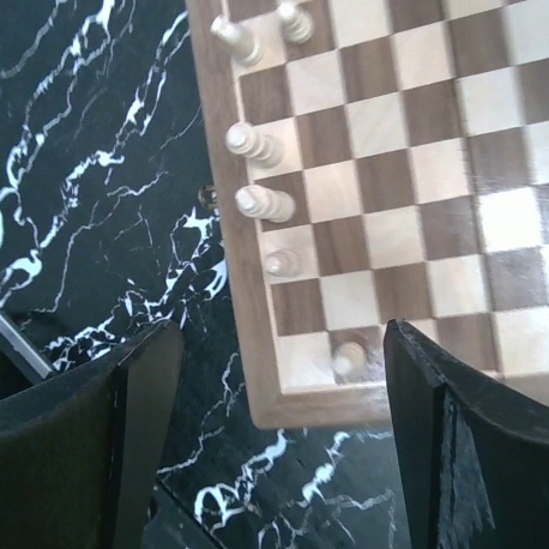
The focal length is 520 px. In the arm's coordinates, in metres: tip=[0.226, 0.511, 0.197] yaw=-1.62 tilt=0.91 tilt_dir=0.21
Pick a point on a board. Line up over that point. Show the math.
Board: pixel (456, 174)
Going straight down, the gripper lands at: (370, 301)
Offset right in the image ≈ 0.046 m
Offset up in the image ≈ 0.067 m
Image right, in the arm's axes = (cos(yaw), sin(yaw)) = (cos(-1.62), sin(-1.62)) = (-0.049, -0.999)
Image up, in the arm's axes = (-sin(yaw), cos(yaw)) = (0.999, -0.049)
Move = offset right * image right + offset up * image up = 0.046 * (-0.049, -0.999) + 0.067 * (0.999, -0.049) = (0.065, -0.049) m
New position = tip + move = (0.226, 0.511) + (0.065, -0.049) = (0.291, 0.462) m
Length of the move = sqrt(0.065^2 + (-0.049)^2) = 0.081 m
Lined up before the move (within 0.02 m)? 0.081 >= 0.02, so no
